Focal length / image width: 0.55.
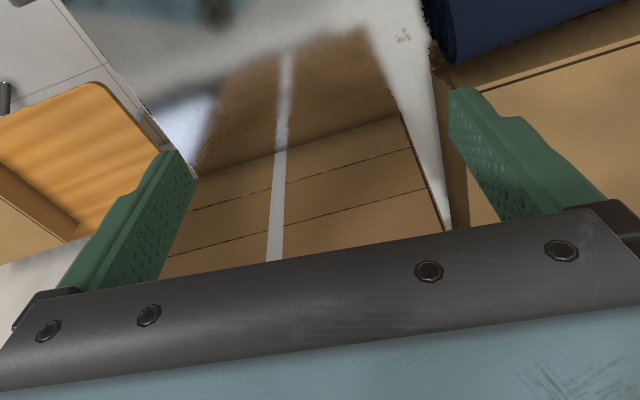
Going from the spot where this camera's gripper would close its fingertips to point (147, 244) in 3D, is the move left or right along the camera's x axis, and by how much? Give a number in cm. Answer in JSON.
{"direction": "left", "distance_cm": 5.4}

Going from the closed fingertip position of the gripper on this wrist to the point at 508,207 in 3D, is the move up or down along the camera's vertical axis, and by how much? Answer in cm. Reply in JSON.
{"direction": "down", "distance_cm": 2.7}

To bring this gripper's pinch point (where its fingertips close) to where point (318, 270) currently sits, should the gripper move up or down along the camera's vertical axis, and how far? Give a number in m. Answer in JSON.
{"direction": "down", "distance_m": 0.037}

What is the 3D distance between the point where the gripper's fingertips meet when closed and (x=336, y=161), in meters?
0.340

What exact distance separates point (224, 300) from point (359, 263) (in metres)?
0.025

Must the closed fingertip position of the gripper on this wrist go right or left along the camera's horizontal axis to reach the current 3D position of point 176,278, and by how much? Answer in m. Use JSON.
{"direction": "left", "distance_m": 0.025}

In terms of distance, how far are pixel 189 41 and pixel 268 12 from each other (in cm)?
10.3

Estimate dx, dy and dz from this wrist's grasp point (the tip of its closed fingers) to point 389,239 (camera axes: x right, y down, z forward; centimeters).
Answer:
(7.5, 6.5, 22.0)

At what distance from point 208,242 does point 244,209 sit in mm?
63

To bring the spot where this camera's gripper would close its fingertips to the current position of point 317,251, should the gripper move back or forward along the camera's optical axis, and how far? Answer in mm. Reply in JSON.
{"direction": "forward", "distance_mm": 241}

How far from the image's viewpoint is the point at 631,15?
15.75 inches

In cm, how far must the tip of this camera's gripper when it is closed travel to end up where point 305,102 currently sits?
36.4

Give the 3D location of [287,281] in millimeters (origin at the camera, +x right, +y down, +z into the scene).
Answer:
(-6, 15, 65)

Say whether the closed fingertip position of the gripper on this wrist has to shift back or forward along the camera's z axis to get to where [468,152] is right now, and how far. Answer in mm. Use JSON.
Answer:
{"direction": "back", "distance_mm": 25}

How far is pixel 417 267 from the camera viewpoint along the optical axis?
0.061 metres

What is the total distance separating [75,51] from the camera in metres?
1.163

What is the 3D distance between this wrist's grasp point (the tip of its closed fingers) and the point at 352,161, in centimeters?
33.1

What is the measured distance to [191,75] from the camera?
464 mm

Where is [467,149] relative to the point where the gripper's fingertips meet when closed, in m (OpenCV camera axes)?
(0.054, 0.007, -0.026)

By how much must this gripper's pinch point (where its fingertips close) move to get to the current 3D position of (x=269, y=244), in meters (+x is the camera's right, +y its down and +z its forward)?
(-0.056, 0.077, 0.271)
